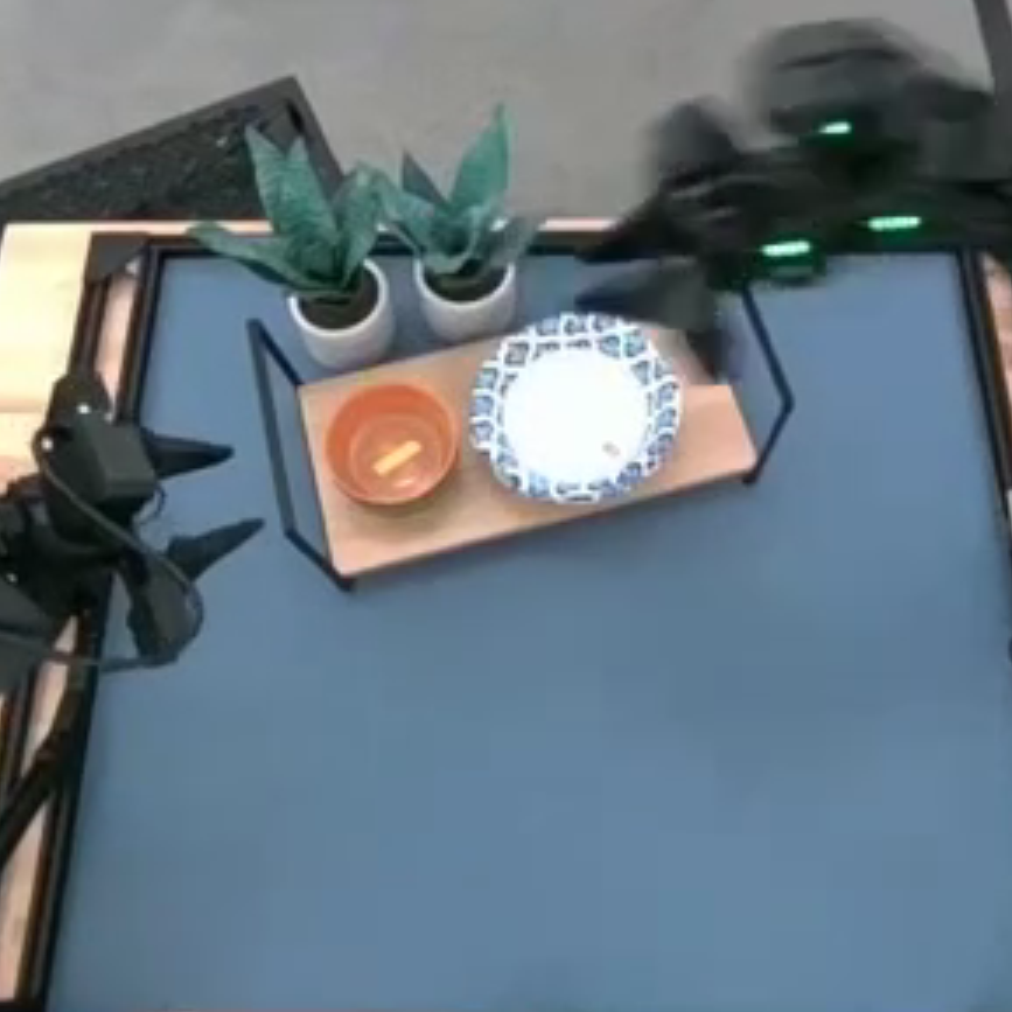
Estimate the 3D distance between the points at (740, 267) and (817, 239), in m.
0.046
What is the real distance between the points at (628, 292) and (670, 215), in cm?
7.2
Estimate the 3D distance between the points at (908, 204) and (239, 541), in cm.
43.6
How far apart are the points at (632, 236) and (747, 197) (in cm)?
10.9
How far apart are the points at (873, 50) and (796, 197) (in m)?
0.097
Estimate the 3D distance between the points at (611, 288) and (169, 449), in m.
0.291
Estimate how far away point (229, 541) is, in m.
0.683
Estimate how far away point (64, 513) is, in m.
0.613
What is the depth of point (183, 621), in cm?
62.3
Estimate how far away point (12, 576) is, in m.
0.549
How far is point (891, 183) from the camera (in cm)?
58.4
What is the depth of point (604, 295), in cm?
66.0
